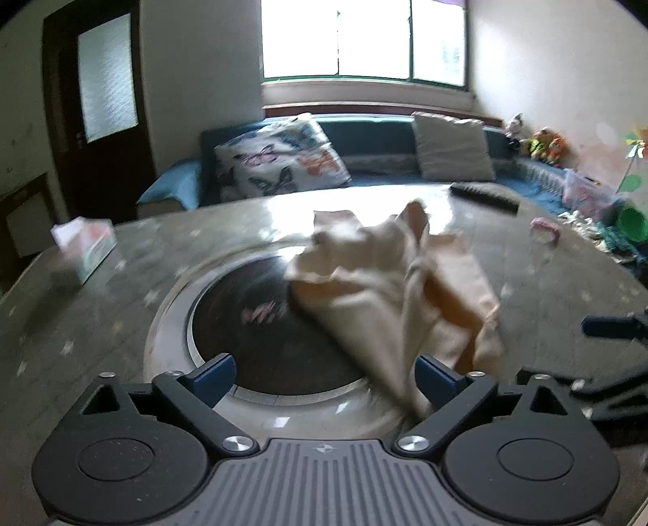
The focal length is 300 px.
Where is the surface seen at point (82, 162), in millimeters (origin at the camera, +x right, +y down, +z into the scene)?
(-1895, -950, 1610)

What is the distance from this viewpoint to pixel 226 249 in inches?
15.98

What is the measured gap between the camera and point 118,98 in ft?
5.25

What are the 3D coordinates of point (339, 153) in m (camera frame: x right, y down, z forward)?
(0.088, -0.859, 1.828)

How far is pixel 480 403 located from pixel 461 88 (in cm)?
339.4

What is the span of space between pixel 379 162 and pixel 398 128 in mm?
285

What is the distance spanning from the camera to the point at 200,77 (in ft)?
4.87

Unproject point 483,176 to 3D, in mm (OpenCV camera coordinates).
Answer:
(1115, -772, 1834)

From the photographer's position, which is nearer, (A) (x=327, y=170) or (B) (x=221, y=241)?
(B) (x=221, y=241)

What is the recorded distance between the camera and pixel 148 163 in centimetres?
179.5

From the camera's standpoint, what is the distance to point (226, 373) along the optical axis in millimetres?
122

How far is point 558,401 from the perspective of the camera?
6.6cm

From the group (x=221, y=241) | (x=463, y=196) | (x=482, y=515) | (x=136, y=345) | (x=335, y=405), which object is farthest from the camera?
(x=463, y=196)

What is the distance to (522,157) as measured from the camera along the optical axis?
185.1 cm

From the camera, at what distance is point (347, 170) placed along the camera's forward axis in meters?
1.82

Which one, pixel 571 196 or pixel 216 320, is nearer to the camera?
pixel 216 320

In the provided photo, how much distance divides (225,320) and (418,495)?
0.885 ft

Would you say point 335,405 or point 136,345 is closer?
point 335,405

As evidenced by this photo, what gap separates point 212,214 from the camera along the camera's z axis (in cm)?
52.6

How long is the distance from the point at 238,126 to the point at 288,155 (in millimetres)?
503

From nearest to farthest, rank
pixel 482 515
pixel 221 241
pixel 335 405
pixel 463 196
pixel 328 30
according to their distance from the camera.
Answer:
pixel 482 515 → pixel 335 405 → pixel 221 241 → pixel 463 196 → pixel 328 30

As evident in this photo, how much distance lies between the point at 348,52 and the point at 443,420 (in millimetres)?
2965

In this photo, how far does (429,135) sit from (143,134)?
2034mm
